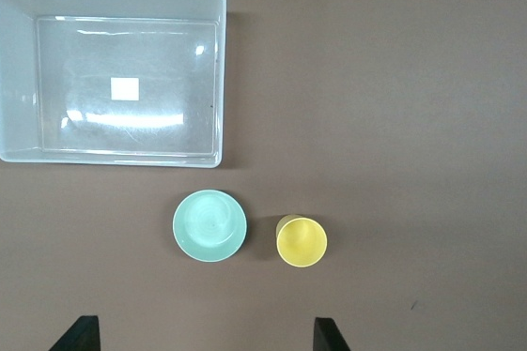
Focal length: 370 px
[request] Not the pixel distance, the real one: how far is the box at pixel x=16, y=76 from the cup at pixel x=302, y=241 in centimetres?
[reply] 51.3 cm
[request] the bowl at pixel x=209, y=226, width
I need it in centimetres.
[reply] 12.6 cm
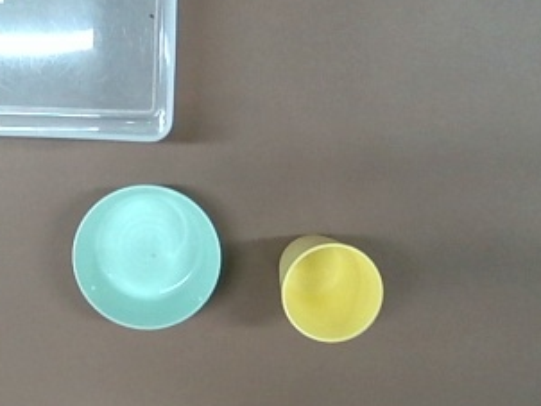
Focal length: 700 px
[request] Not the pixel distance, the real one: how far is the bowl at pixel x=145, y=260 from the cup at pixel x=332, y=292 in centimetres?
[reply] 16.0 cm
